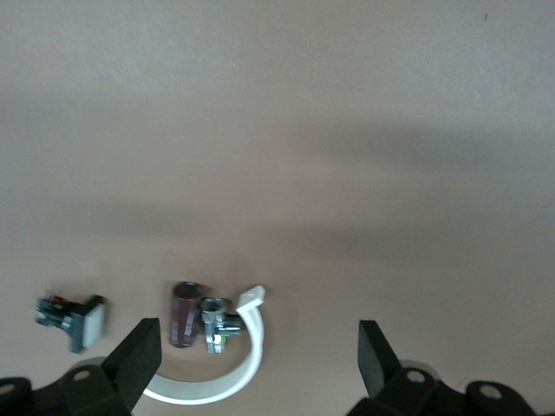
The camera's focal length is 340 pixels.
- Relative to the brown cylinder seen at (185, 315), is steering to the right a move away from or toward it?
- away from
- To come at the brown cylinder seen at (185, 315) from its side facing away from the gripper, should you approach it from its right or left, in the camera's view?
- left
